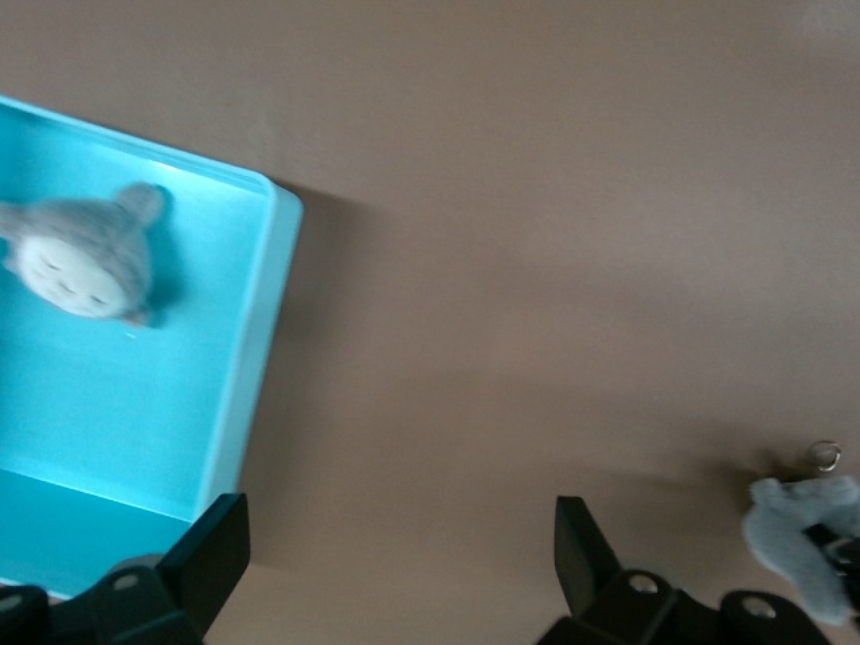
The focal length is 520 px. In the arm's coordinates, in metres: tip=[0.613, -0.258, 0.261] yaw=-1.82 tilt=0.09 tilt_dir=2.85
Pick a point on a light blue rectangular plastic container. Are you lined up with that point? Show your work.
Light blue rectangular plastic container: pixel (126, 419)
Where the gripper would land: (423, 346)
Gap right in the picture ≈ -0.257 m
Gap up in the picture ≈ -0.062 m
Picture right, in the arm's axes = (cos(yaw), sin(yaw)) = (cos(-1.82), sin(-1.82)) = (-0.247, -0.969)
Picture up, in the arm's axes = (-sin(yaw), cos(yaw)) = (0.969, -0.247)
Move = gap right × picture right + gap up × picture up = -0.257 × (-0.247, -0.969) + (-0.062) × (0.969, -0.247) = (0.003, 0.264) m
Goal = tip + move = (0.613, -0.258) + (0.003, 0.264) = (0.616, 0.006) m
Length of the move = √(0.003² + 0.264²) = 0.264 m
Lined up (within 0.02 m)? 0.264 ≥ 0.02, so no
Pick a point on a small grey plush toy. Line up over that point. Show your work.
Small grey plush toy: pixel (78, 251)
Where the gripper would land: (423, 346)
Gap right in the picture ≈ -0.226 m
Gap up in the picture ≈ 0.083 m
Picture right, in the arm's axes = (cos(yaw), sin(yaw)) = (cos(-1.82), sin(-1.82)) = (-0.247, -0.969)
Picture up, in the arm's axes = (-sin(yaw), cos(yaw)) = (0.969, -0.247)
Move = gap right × picture right + gap up × picture up = -0.226 × (-0.247, -0.969) + 0.083 × (0.969, -0.247) = (0.136, 0.198) m
Goal = tip + move = (0.613, -0.258) + (0.136, 0.198) = (0.749, -0.060) m
Length of the move = √(0.136² + 0.198²) = 0.240 m
Already lined up (within 0.02 m)? 0.240 ≥ 0.02, so no
